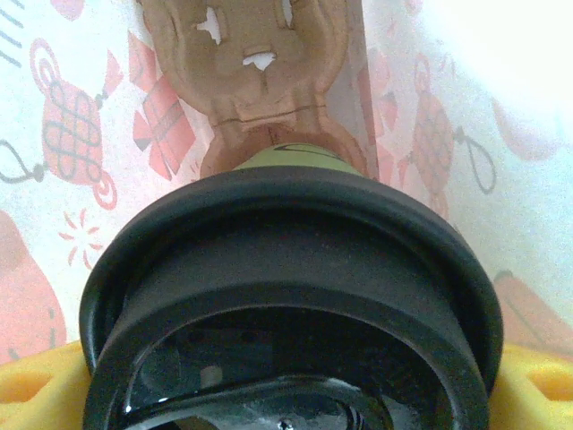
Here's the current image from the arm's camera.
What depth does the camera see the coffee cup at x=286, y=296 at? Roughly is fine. 2 in
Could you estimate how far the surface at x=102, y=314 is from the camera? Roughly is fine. 3 in
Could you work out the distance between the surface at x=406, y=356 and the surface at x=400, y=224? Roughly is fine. 1 in
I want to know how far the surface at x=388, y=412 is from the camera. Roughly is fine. 3 in
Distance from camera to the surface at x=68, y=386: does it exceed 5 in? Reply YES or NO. NO
